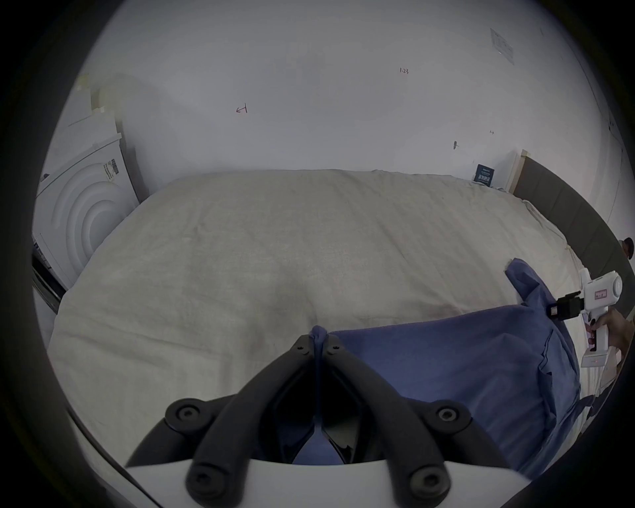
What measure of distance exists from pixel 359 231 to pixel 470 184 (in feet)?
2.68

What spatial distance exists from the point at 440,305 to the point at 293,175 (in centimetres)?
59.2

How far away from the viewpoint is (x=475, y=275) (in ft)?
0.91

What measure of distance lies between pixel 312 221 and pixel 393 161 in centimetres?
60.1

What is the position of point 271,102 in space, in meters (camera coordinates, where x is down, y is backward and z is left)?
(-0.583, -0.547, 0.178)

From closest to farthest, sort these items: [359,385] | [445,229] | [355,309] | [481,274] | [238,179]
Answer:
[359,385]
[355,309]
[481,274]
[445,229]
[238,179]

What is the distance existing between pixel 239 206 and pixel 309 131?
1.472ft

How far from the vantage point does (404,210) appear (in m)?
0.45

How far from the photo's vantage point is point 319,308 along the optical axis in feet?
0.79

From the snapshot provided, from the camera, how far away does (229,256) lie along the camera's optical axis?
0.30m

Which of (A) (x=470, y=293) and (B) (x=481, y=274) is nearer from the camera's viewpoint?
(A) (x=470, y=293)

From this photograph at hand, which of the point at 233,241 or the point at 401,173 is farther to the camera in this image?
the point at 401,173

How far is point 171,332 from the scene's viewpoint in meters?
0.19

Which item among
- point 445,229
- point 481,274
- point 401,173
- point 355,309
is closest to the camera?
point 355,309

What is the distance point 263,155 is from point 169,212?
0.44 meters

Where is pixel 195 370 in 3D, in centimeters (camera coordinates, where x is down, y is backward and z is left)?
(13.7, -16.4, 14.5)

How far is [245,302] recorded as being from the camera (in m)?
0.24

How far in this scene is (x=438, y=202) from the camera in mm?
494

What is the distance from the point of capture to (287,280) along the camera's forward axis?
0.27 meters

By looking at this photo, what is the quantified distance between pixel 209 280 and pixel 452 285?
401mm

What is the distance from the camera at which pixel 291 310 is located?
0.23 metres

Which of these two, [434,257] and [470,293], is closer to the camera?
[470,293]

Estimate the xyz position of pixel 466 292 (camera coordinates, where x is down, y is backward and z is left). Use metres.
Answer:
(0.065, -0.252, -0.252)
